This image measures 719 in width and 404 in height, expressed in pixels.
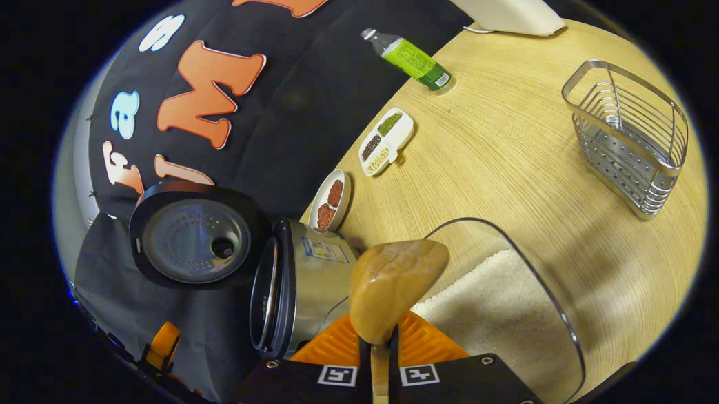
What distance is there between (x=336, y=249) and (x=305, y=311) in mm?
113

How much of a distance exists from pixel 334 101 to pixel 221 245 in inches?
20.28

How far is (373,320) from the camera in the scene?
87 millimetres

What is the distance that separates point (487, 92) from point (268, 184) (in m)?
0.73

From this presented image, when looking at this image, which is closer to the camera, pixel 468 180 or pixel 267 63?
pixel 468 180

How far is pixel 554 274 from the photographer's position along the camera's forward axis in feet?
0.41

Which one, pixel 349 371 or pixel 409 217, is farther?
pixel 409 217

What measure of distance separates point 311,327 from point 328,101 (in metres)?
0.62

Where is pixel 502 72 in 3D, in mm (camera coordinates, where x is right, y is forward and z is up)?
(231, 248, 251)

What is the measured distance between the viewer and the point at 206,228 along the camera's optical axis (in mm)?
287

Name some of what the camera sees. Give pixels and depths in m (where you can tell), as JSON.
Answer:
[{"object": "white toaster", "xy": [502, 4]}, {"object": "clear rice dish", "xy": [554, 300]}, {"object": "rice cooker", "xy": [298, 294], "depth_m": 0.175}, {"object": "wooden table", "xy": [506, 142], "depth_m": 0.222}, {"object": "green bottle", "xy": [412, 59], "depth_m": 0.300}, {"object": "wire chopstick holder", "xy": [630, 136]}]

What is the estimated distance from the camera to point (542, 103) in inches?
7.04

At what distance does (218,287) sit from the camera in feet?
1.14

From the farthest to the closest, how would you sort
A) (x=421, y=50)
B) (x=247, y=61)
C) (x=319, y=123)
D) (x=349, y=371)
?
(x=319, y=123)
(x=247, y=61)
(x=421, y=50)
(x=349, y=371)

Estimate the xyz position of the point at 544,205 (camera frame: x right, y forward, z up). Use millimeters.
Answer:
(177, 158, -1)

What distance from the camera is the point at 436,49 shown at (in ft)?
1.53

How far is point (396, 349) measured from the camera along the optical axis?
8.1cm

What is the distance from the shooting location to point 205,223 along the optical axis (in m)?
0.28
